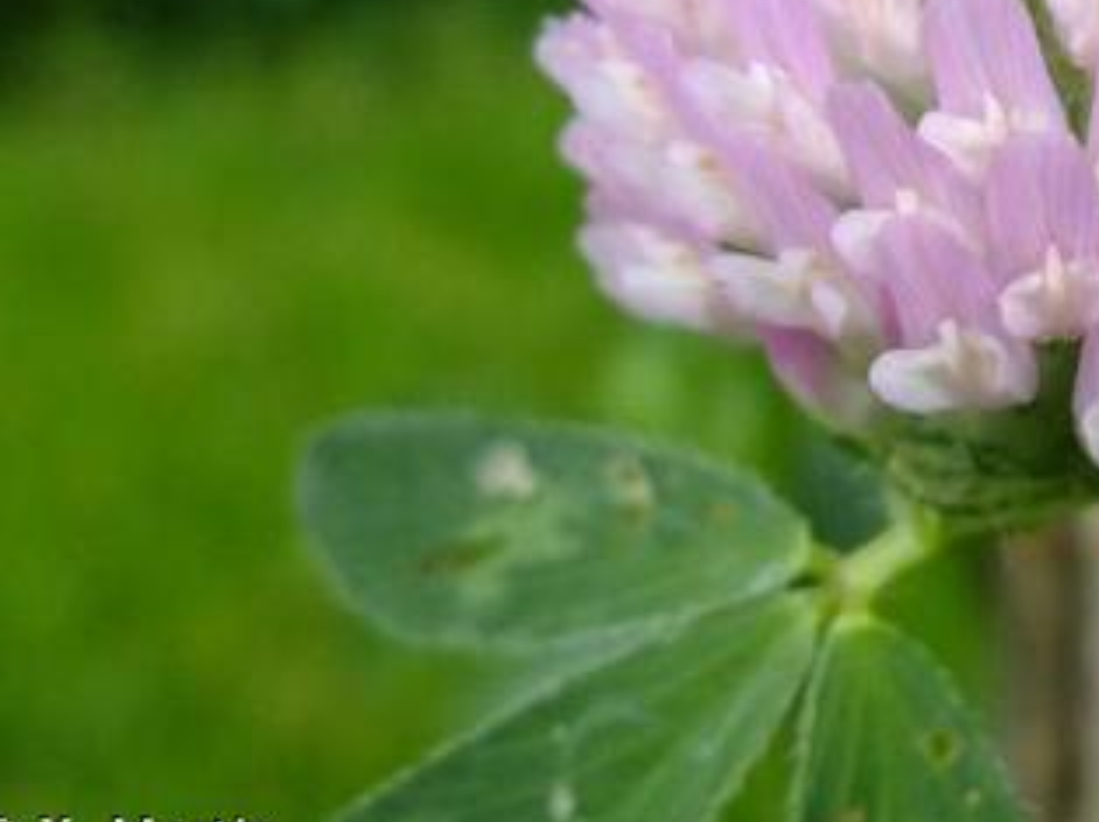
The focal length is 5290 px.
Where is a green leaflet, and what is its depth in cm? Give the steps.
Pixel: (533, 529)
Opposite edges: (299, 505), (806, 550)
Apparent span = √((806 - 299)² + (550 - 505)²) = 509 px
Physical span ≈ 1.5 cm
Distance from the camera = focal length · physical span / apparent span = 5290 · 1.5 / 509 = 15.6 cm
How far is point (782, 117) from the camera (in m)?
0.14
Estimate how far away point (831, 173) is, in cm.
13.8
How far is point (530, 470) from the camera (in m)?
0.16
